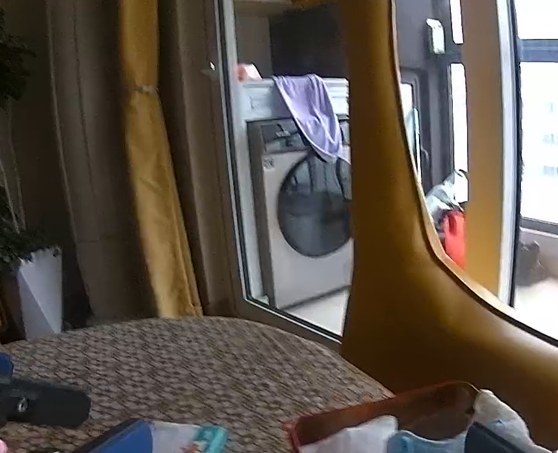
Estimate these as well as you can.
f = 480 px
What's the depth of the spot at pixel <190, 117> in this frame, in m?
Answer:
about 1.752 m
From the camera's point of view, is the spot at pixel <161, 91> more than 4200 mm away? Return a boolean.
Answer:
false
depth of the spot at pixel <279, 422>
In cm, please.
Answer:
about 48.2 cm
